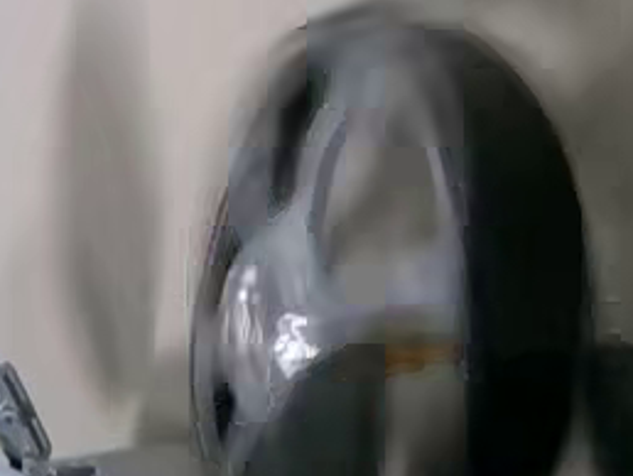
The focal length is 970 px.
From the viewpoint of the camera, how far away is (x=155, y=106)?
0.22m

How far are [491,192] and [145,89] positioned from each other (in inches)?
5.96

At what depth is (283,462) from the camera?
7.4 centimetres

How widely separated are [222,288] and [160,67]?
0.09 meters

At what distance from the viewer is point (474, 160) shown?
8.7 cm

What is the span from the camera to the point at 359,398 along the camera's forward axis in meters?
0.08

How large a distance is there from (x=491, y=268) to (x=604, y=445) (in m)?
0.02

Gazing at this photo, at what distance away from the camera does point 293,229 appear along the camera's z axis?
121 millimetres

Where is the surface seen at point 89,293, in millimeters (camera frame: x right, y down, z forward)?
(-62, 16, 272)

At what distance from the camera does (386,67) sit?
3.87 inches

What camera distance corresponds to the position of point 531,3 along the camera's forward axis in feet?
0.38

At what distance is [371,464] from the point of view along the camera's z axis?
0.07m

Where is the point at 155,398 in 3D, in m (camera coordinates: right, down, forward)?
(-0.040, 0.040, 0.245)

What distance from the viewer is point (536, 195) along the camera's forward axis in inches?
3.52

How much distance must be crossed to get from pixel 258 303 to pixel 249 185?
1.6cm

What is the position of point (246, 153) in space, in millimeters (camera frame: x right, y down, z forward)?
(-9, -11, 135)
